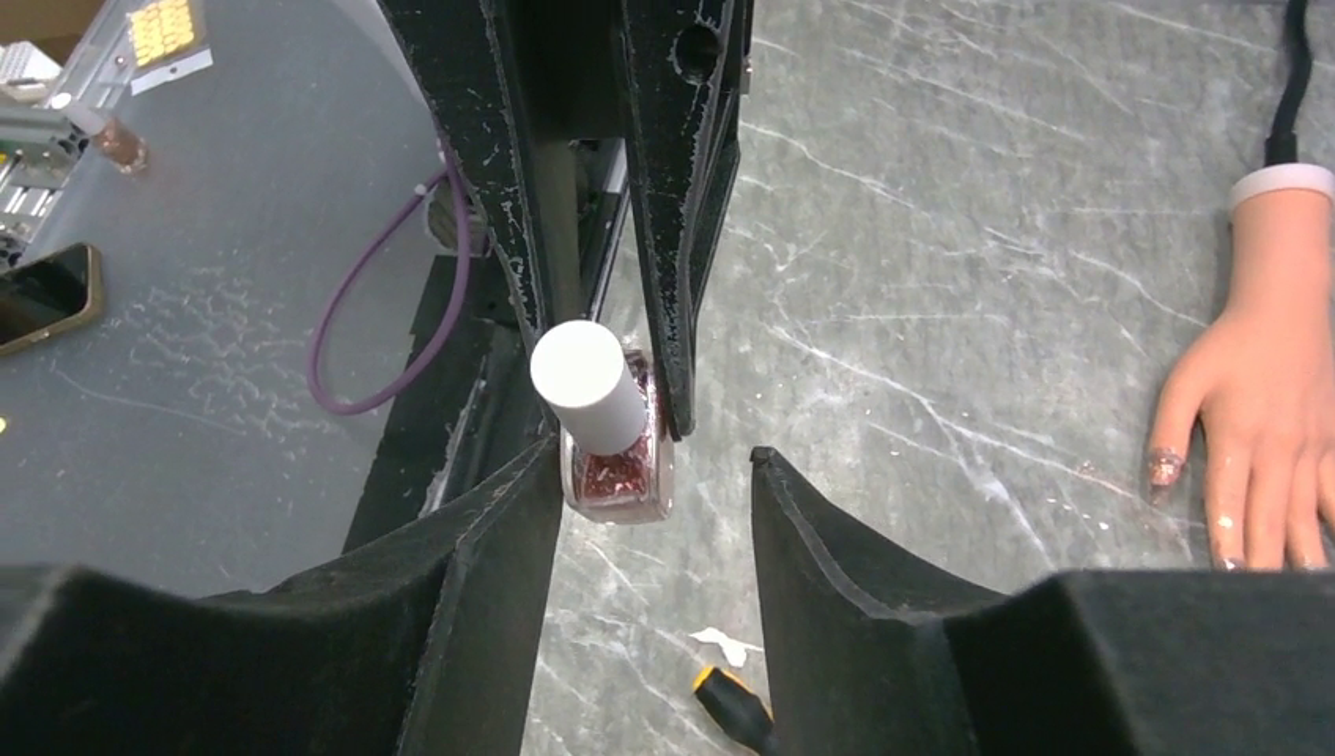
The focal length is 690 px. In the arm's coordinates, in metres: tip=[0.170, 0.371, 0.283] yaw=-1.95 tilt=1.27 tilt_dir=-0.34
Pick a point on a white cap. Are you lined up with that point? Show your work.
White cap: pixel (586, 386)
Spot straight below the gripper: (653, 460)
Offset right in the picture: about -0.004 m
Offset up in the picture: about 0.001 m
Picture right, in the arm's axes = (cos(yaw), sin(yaw)) = (cos(-1.95), sin(-1.95)) = (-0.370, -0.929)
Picture up, in the arm's axes = (-sin(yaw), cos(yaw)) = (0.929, -0.370)
Move = offset right * picture right + offset up * picture up = -0.004 * (-0.370, -0.929) + 0.001 * (0.929, -0.370) = (0.002, 0.003) m
Goal = tip + move = (0.170, 0.371) + (0.002, 0.003) = (0.172, 0.374) m
Length of the move = sqrt(0.002^2 + 0.003^2) = 0.004 m
Lined up (within 0.02 m)? 0.004 < 0.02, so yes
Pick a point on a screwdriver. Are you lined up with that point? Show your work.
Screwdriver: pixel (734, 707)
Spot straight below the gripper: (653, 460)
Offset right in the picture: about 0.000 m
Offset up in the picture: about -0.062 m
Picture right, in the arm's axes = (cos(yaw), sin(yaw)) = (cos(-1.95), sin(-1.95)) = (-0.370, -0.929)
Picture up, in the arm's axes = (-sin(yaw), cos(yaw)) = (0.929, -0.370)
Move = offset right * picture right + offset up * picture up = 0.000 * (-0.370, -0.929) + (-0.062) * (0.929, -0.370) = (-0.058, 0.023) m
Goal = tip + move = (0.170, 0.371) + (-0.058, 0.023) = (0.112, 0.394) m
Length of the move = sqrt((-0.058)^2 + 0.023^2) = 0.062 m
Lined up (within 0.02 m)? 0.062 >= 0.02, so no
